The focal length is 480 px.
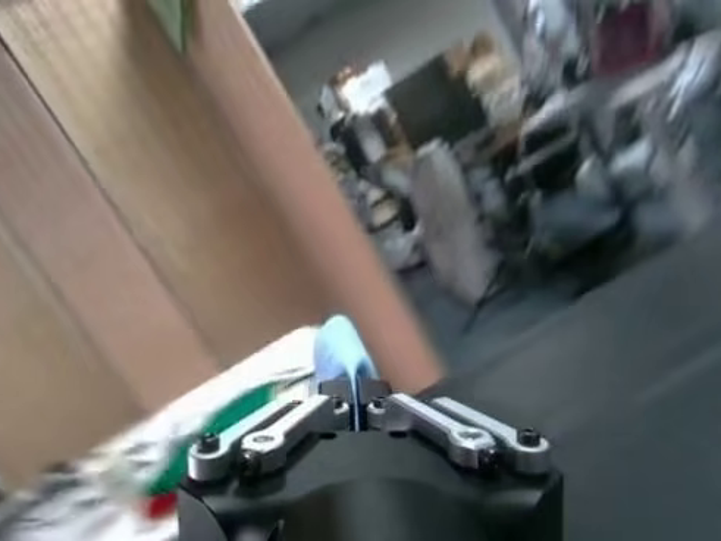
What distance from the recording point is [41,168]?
1555mm

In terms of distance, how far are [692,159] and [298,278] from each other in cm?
232.4

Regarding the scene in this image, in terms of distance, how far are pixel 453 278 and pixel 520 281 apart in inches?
22.30

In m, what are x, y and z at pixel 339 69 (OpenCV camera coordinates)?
(-0.300, -2.849, 6.844)

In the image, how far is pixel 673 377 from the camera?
16.81 inches

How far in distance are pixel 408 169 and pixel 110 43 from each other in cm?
171.3

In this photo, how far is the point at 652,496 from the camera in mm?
343

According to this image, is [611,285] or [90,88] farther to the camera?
[90,88]

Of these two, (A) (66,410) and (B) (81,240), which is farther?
(A) (66,410)

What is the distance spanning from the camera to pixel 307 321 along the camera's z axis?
1894 millimetres

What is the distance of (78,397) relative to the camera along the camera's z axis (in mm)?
1838

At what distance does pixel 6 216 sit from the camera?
1.693 m

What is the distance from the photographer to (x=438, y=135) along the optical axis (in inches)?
86.55

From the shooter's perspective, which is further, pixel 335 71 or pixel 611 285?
pixel 335 71

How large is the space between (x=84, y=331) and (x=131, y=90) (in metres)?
0.939

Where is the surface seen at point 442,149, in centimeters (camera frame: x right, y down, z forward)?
(39.5, -58.6, 236.0)

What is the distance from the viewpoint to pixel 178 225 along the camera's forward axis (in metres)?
1.663

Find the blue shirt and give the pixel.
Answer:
[341, 352]
